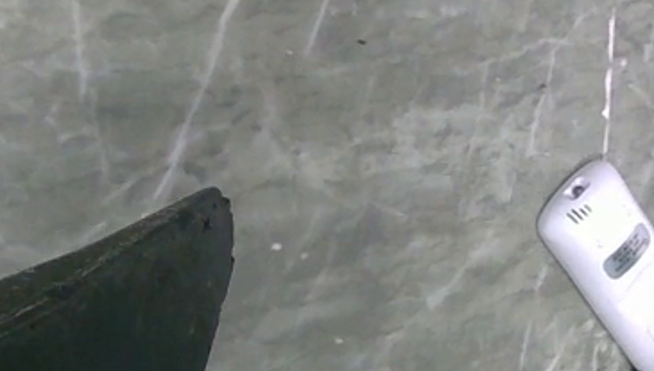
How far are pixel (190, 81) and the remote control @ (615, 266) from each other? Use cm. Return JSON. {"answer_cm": 19.1}
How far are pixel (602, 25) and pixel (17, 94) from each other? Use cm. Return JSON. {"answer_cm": 22.8}
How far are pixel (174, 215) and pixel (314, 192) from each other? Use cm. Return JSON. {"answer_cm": 15.3}
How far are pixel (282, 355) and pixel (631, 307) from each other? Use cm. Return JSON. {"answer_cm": 15.3}
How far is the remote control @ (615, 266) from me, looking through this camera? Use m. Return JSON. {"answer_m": 0.323}
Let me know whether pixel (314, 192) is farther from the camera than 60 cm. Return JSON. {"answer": false}
